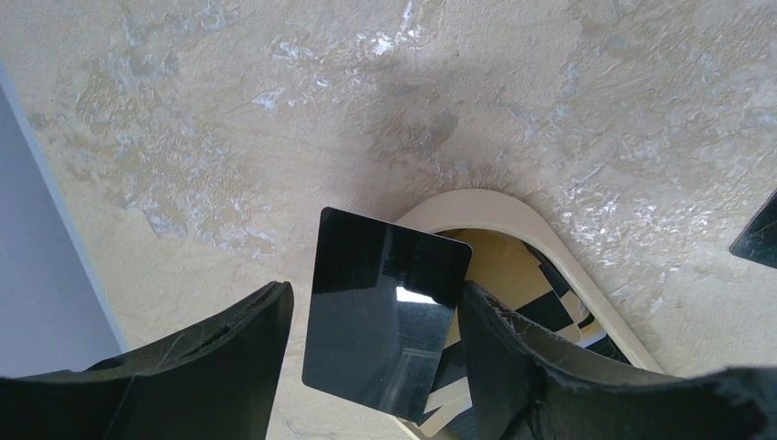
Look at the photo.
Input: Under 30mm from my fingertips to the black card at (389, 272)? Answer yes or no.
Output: yes
